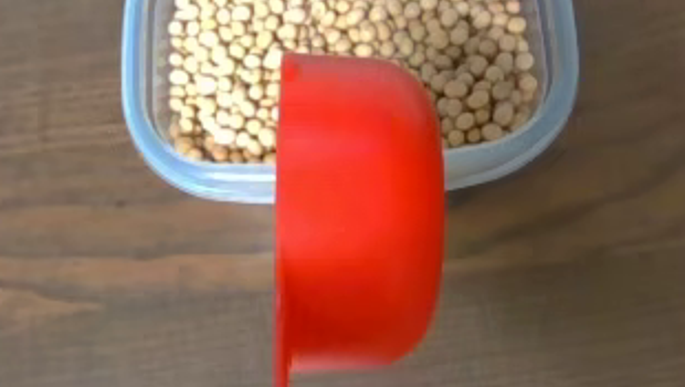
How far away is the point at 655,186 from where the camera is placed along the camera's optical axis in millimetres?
312

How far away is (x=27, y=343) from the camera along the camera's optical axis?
0.986 ft

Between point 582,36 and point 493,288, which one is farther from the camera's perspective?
point 582,36

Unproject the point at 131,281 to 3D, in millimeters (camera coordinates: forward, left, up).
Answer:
(308, 94, -39)

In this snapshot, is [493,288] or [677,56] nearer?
[493,288]

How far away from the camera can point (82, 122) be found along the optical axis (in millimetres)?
336

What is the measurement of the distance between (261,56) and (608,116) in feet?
0.500

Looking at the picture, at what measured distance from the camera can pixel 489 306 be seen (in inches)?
11.72

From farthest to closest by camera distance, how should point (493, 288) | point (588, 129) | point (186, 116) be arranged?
point (588, 129), point (493, 288), point (186, 116)

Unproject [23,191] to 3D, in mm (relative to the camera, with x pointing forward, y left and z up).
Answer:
(325, 150, 1)

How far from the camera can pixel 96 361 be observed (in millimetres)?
297

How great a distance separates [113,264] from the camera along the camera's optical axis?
1.021 feet

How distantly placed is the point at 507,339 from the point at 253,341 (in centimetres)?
10.4

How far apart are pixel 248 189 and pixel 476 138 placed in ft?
0.269

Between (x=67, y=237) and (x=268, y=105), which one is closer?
(x=268, y=105)

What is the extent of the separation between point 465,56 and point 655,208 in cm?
10.6

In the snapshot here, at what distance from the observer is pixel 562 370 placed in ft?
0.943

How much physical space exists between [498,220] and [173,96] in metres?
0.143

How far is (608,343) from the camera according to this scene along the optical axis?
29.0 centimetres

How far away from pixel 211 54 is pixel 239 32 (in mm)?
14

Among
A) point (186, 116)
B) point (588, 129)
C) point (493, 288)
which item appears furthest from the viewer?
point (588, 129)

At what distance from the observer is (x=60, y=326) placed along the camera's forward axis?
0.303 metres

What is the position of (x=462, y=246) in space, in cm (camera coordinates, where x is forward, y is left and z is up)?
(30.7, -5.0, -2.3)
